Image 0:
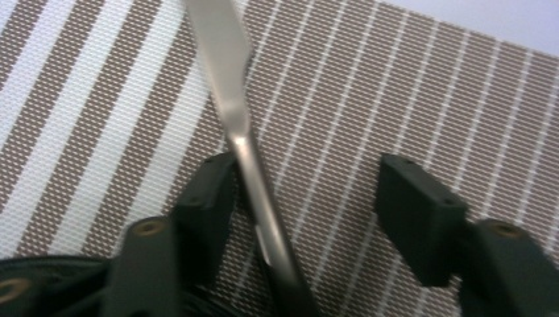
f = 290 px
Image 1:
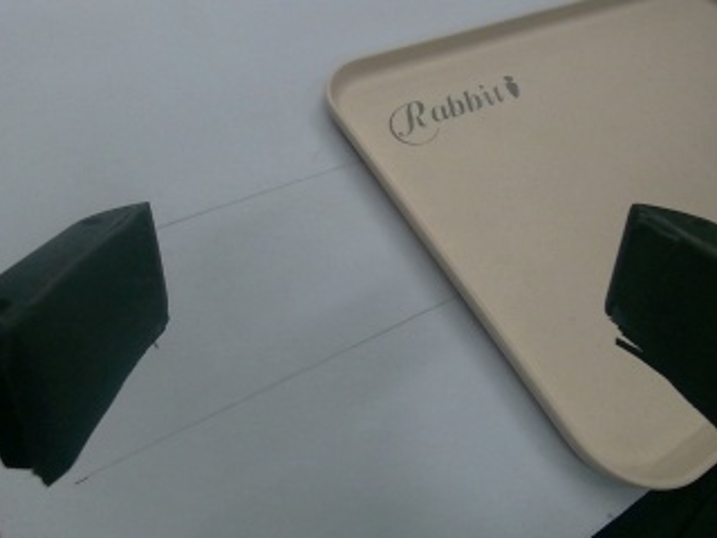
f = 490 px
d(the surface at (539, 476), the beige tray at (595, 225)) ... 14 cm.
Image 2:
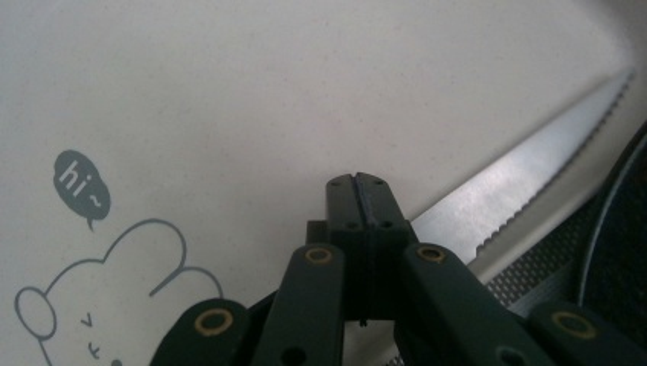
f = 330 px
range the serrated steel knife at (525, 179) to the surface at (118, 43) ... 16 cm.
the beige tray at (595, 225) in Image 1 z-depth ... 26 cm.
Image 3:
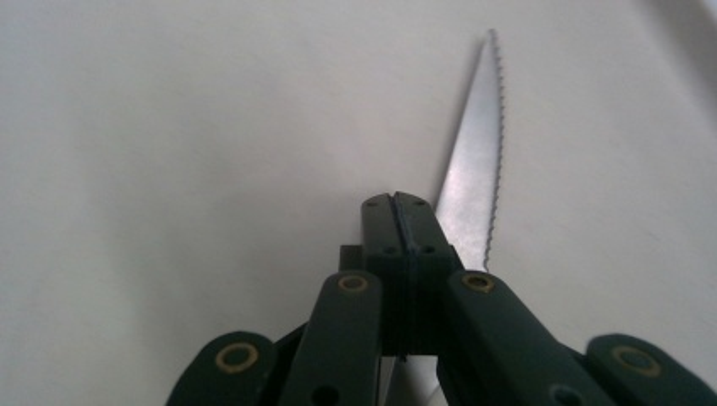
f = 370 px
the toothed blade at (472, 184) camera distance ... 11 cm.
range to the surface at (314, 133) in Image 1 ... 27 cm.
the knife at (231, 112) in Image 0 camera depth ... 11 cm.
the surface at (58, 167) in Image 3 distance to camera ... 12 cm.
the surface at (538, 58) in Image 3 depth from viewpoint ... 11 cm.
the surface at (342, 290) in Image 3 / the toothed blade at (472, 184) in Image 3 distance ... 6 cm.
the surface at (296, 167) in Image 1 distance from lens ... 26 cm.
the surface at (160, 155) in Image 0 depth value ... 11 cm.
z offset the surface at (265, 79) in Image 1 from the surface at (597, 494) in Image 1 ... 10 cm.
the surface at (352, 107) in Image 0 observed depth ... 11 cm.
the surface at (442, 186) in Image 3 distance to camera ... 11 cm.
